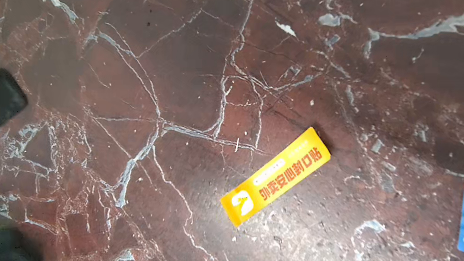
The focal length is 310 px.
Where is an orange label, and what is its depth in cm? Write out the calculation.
Location: (303, 157)
Edges: (226, 212), (321, 142)
Apparent span = √((321 − 226)² + (212 − 142)²) = 118 px
Real span ≈ 8.0 cm
Distance = focal length × real span ÷ apparent span = 310 × 8.0 ÷ 118 = 21.0 cm
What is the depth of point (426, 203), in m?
0.170
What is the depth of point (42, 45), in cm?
30.3
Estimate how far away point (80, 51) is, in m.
0.281
